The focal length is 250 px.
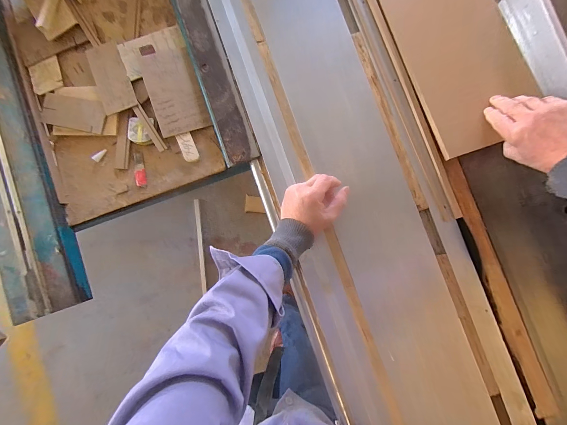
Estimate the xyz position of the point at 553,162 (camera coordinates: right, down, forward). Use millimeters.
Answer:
(361, -67, 338)

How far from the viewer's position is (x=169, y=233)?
4.449ft

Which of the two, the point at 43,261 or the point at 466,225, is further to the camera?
the point at 43,261

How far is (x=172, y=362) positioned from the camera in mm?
261

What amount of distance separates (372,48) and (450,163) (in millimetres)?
256

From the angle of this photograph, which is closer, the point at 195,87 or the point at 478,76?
the point at 478,76

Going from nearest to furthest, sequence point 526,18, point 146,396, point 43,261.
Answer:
1. point 146,396
2. point 526,18
3. point 43,261

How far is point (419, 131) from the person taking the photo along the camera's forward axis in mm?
459

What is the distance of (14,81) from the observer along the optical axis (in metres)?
0.539

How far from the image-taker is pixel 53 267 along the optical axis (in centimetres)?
49.4

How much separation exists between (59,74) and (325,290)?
0.724 meters

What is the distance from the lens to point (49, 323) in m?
1.199

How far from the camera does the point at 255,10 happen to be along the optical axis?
0.491 meters

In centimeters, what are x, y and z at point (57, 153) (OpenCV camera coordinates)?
(-49.0, -12.8, 54.8)

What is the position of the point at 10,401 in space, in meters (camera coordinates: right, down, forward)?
(-1.256, 0.869, 1.161)

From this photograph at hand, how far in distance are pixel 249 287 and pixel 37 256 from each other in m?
0.469

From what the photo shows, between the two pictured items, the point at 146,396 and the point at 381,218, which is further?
the point at 381,218

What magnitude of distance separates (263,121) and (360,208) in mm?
249

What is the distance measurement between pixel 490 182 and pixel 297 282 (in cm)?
39.4

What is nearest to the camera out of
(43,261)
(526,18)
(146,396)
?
(146,396)

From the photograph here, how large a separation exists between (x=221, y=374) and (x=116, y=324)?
1.409 m

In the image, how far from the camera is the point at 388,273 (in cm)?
47.3

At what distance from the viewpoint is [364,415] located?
1.471 ft
